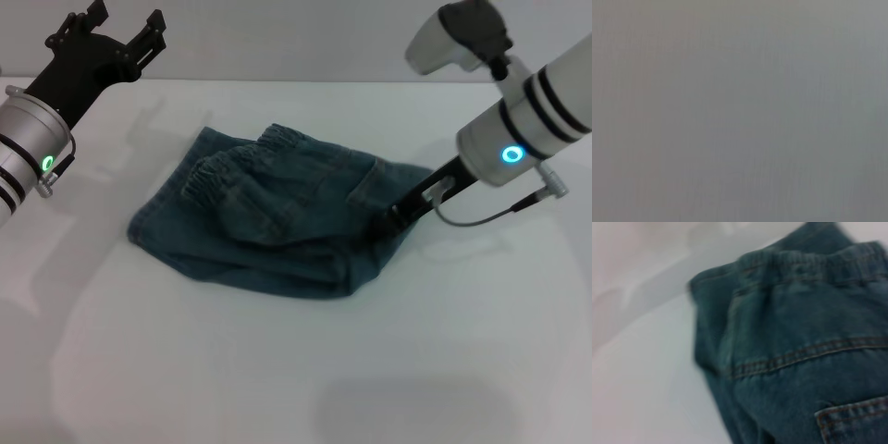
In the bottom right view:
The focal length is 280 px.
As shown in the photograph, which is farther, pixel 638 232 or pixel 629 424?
pixel 638 232

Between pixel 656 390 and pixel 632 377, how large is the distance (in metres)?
0.04

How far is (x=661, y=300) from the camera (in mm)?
378

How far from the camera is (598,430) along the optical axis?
1.051ft

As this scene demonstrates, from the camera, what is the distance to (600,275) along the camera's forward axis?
45.6 centimetres

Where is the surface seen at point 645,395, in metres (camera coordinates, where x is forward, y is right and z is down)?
(0.318, -0.110, 0.069)

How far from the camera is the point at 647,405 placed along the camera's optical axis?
12.23 inches

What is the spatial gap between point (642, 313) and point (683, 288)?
66mm

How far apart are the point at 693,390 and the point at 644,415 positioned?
63 mm

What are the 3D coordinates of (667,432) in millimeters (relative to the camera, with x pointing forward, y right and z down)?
(287, -77, 101)

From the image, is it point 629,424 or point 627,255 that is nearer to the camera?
point 629,424

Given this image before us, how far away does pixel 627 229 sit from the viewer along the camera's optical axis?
19.24 inches

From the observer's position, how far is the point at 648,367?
334 mm

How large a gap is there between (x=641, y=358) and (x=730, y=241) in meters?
0.19

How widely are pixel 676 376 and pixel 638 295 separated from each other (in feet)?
0.50

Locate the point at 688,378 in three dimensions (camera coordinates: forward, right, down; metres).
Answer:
(0.306, -0.060, 0.049)

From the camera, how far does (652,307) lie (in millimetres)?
378

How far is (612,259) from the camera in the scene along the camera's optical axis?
46.5cm

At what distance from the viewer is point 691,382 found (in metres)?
0.30

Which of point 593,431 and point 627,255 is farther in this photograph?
point 627,255

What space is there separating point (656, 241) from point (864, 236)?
303 mm
